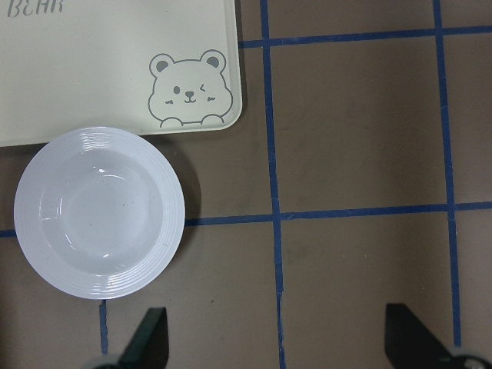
Measured across, the empty white round plate at (x=98, y=211) comes to 22 centimetres.
The direct distance between the cream tray at (x=93, y=69) and the empty white round plate at (x=98, y=211) works out to 20 centimetres.
Looking through the camera, the empty white round plate at (x=98, y=211) is about 49 centimetres away.
